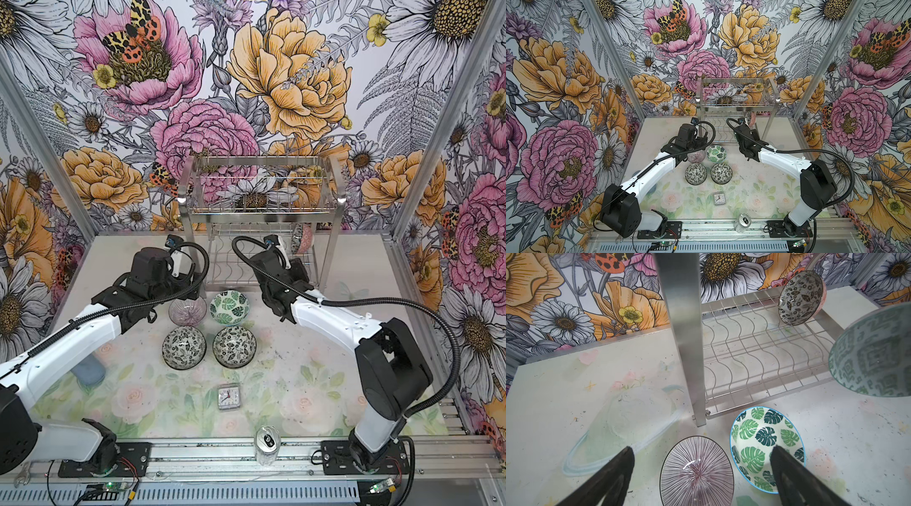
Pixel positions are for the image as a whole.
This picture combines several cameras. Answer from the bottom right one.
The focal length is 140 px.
What left-right shift would put the TCP in line with the leaf bowl at (766, 450) in meters? -> right by 0.125
sideways and vertical correction to aim the gripper at the striped bowl at (696, 471) in meters? -> left by 0.010; down by 0.177
Would the hand remain short of the leaf bowl at (766, 450) following a 0.3 meters forward move along its axis? Yes or no? -> no
